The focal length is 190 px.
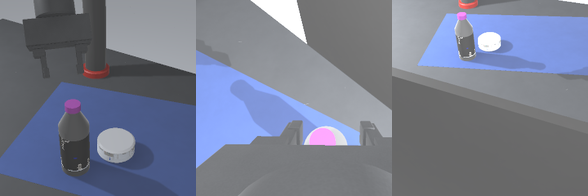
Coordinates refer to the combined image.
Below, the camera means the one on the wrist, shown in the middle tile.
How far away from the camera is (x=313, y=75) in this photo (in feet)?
1.457

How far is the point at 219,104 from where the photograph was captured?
467mm

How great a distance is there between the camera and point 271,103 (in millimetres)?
439

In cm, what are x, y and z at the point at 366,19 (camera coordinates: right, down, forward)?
(25.4, -27.4, 60.8)

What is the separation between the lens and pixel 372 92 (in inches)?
37.79

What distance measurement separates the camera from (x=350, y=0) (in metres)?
0.610

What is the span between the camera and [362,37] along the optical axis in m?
0.694

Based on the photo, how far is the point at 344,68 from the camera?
3.368 ft

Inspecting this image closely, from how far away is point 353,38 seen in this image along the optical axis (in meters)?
0.746

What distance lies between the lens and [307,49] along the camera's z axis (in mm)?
479
